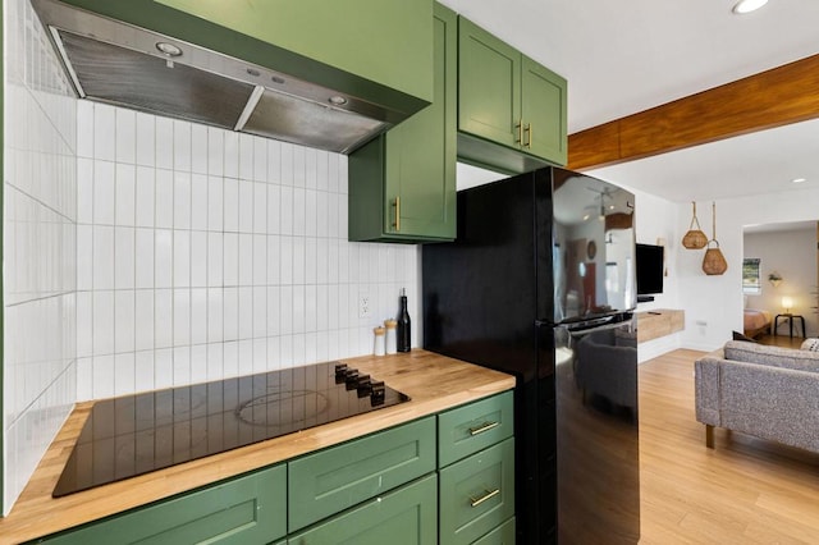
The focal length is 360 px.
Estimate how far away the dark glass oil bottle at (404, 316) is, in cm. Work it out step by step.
Opposite edges: (403, 288), (403, 352)
Physical size ≈ 33.1 cm
Apparent size = 352 - 288 = 64 px
Depth = focal length * physical size / apparent size = 360 * 33.1 / 64 = 186.2 cm
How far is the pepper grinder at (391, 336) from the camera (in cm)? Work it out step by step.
Opposite edges: (390, 318), (390, 355)
Physical size ≈ 18.1 cm
Apparent size = 355 - 318 = 37 px
Depth = focal length * physical size / apparent size = 360 * 18.1 / 37 = 176.1 cm
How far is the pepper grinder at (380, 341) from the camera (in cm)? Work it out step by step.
Opposite edges: (379, 325), (379, 356)
Physical size ≈ 14.8 cm
Apparent size = 356 - 325 = 31 px
Depth = focal length * physical size / apparent size = 360 * 14.8 / 31 = 171.9 cm
